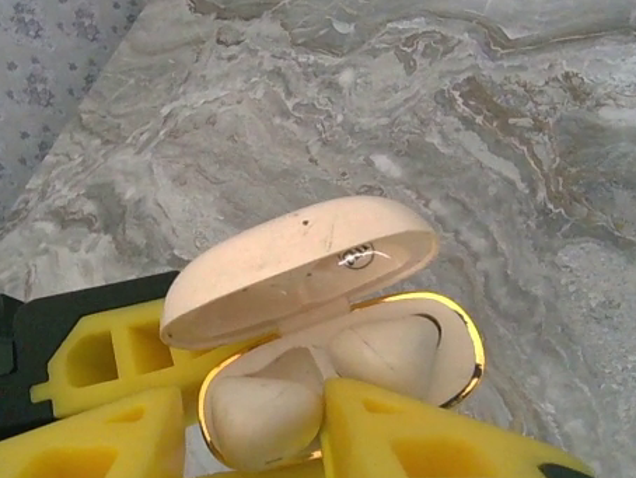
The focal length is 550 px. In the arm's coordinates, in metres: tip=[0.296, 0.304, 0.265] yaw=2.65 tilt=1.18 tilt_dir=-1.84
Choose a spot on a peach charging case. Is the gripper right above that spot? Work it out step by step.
Peach charging case: pixel (303, 265)
Spot straight below the gripper: (254, 409)
Gap right in the picture: about 0.016 m
Gap up in the picture: about 0.017 m
Picture right, in the arm's axes = (cos(yaw), sin(yaw)) = (cos(2.65), sin(2.65)) = (-0.882, 0.472)
Picture up, in the arm's axes = (-sin(yaw), cos(yaw)) = (-0.472, -0.882)
Move = gap right * picture right + gap up * picture up = 0.016 * (-0.882, 0.472) + 0.017 * (-0.472, -0.882) = (-0.022, -0.007) m
New position = tip + move = (0.296, 0.304) + (-0.022, -0.007) = (0.274, 0.297) m
Length of the move = sqrt((-0.022)^2 + (-0.007)^2) = 0.023 m
Lined up (within 0.02 m)? 0.023 >= 0.02, so no
